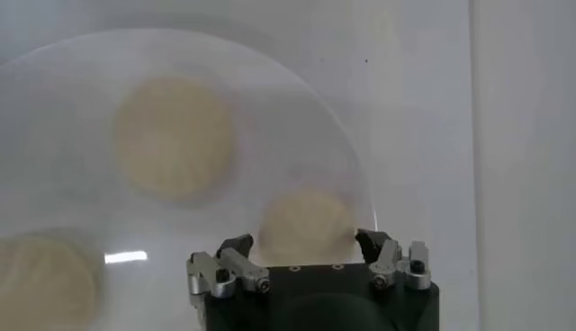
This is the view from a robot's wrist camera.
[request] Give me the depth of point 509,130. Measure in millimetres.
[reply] Around 370 millimetres.
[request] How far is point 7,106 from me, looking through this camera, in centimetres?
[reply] Estimated at 17.8 centimetres.
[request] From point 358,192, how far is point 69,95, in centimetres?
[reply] They're about 23.5 centimetres apart.
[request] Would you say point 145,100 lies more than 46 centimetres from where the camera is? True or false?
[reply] false
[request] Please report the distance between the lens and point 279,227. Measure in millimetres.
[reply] I'd estimate 242 millimetres.
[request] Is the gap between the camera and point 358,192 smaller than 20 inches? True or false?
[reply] true
